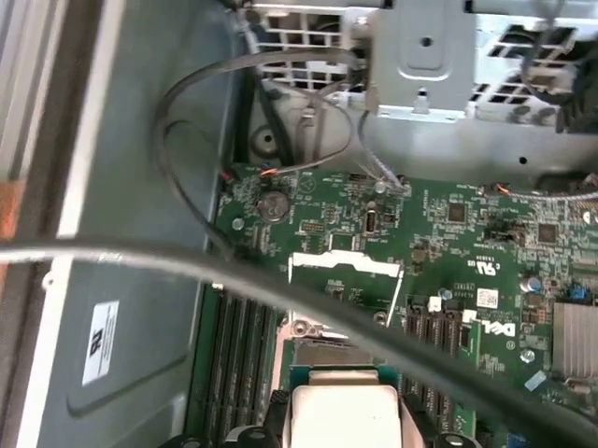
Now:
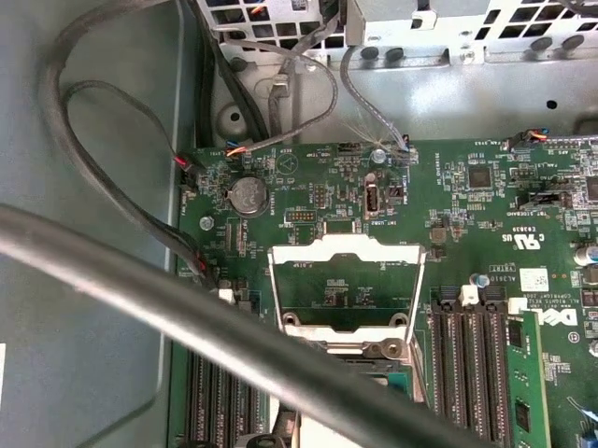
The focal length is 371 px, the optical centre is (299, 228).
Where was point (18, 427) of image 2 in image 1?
[119, 356]
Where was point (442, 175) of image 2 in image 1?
[428, 208]
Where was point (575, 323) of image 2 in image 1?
[513, 334]
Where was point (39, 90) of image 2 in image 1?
[150, 131]
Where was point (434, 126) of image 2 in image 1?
[428, 166]
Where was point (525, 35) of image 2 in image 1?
[508, 102]
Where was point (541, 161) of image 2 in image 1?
[506, 207]
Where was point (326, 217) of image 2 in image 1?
[333, 231]
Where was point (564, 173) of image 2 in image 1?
[522, 218]
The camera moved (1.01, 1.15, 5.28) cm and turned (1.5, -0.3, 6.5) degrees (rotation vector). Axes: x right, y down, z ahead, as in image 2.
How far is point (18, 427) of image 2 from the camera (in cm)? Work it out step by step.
Same point in image 1: (119, 356)
Lens distortion: small
With the camera's turn undone = (119, 356) rotated by (-1.5, 0.3, -6.5) degrees = (136, 386)
Shift in x = 136 - 18 = 118 px
Pixels from centre = 136 - 299 = -163 px
Depth = (focal length * move right - pixels from centre * move ahead) / shift = (371 * 1.01 - (-163) * 5.28) / 118 = (374.71 - (-860.64)) / 118 = 1235.35 / 118 = 10.5 cm
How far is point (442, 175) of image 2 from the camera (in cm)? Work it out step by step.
Same point in image 1: (428, 208)
Lens distortion: small
With the camera's turn undone = (428, 208) rotated by (-1.5, 0.3, -6.5) degrees = (427, 203)
Shift in y = 203 - 175 = 28 px
Pixels from centre = 203 - 228 = -25 px
Depth = (focal length * move down - pixels from centre * move ahead) / shift = (371 * 1.15 - (-25) * 5.28) / 28 = (426.65 - (-132)) / 28 = 558.65 / 28 = 20.0 cm
